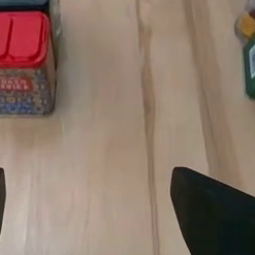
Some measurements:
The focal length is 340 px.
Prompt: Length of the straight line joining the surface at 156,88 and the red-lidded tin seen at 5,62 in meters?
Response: About 0.144 m.

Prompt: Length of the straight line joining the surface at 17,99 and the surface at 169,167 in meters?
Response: About 0.134 m.

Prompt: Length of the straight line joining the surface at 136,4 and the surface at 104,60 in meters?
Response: About 0.079 m.

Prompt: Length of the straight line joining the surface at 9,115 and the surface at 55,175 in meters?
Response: About 0.069 m.

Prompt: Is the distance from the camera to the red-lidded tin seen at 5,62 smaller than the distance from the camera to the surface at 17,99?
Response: Yes.

